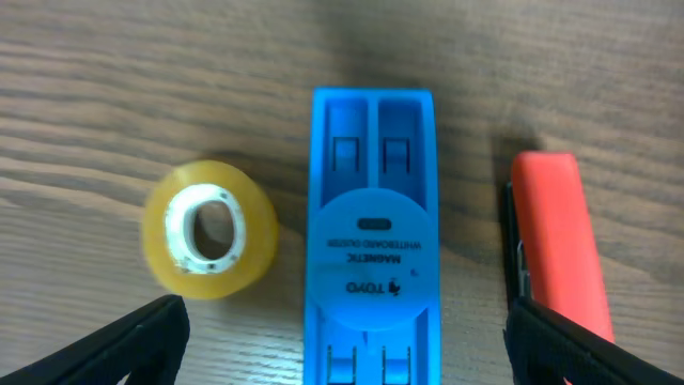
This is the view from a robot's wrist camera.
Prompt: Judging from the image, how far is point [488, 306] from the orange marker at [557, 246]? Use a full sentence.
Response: From point [488, 306] to the orange marker at [557, 246] it is 4.4 centimeters.

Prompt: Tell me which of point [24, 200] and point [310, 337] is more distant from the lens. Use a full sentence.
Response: Of point [24, 200] and point [310, 337], the one farther from the camera is point [24, 200].

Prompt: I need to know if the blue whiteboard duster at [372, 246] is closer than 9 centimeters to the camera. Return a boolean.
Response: False

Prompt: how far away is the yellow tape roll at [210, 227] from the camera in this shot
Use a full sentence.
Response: The camera is separated from the yellow tape roll at [210, 227] by 15.9 centimeters.

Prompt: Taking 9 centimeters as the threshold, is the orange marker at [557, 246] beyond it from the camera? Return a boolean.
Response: True

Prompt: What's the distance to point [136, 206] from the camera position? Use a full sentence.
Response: The photo places point [136, 206] at a depth of 16.1 centimeters.

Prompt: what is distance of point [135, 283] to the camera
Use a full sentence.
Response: Point [135, 283] appears at a camera distance of 15.5 centimeters.

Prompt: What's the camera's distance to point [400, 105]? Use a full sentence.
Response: Point [400, 105] lies at roughly 15.3 centimeters from the camera.

